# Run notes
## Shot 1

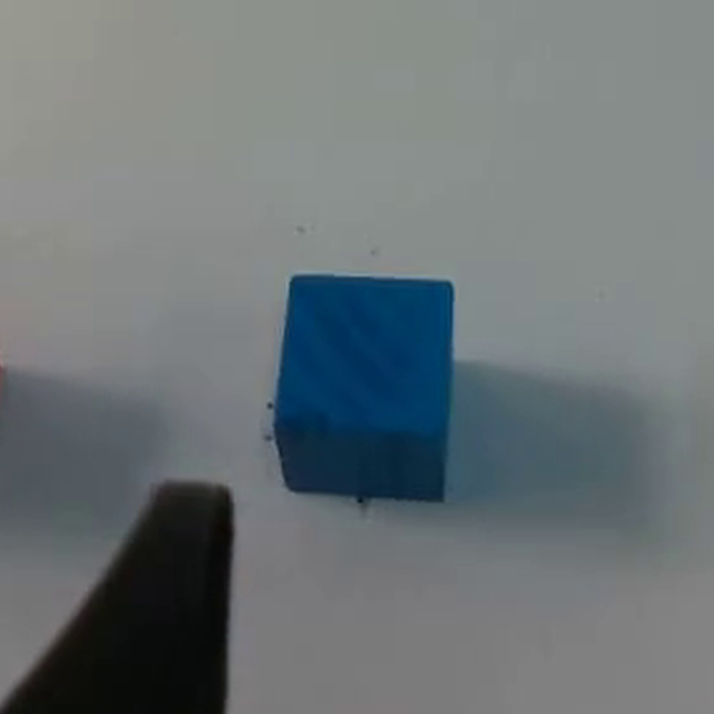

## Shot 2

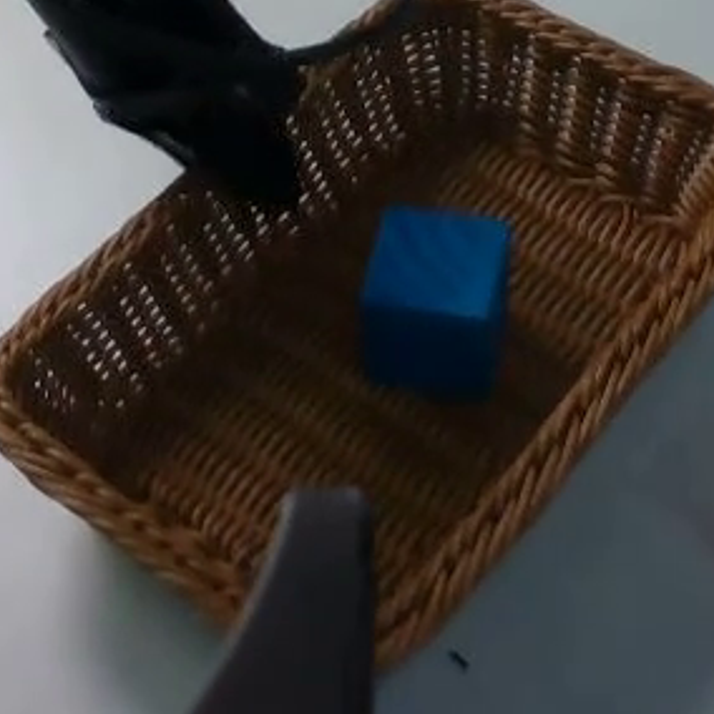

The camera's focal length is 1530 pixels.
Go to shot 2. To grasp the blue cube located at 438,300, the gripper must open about 5.3 centimeters.
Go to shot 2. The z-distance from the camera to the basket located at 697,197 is 63.0 centimeters.
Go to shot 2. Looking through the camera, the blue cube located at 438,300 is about 56.3 centimeters away.
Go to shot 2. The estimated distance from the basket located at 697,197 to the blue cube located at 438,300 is 13.6 centimeters.
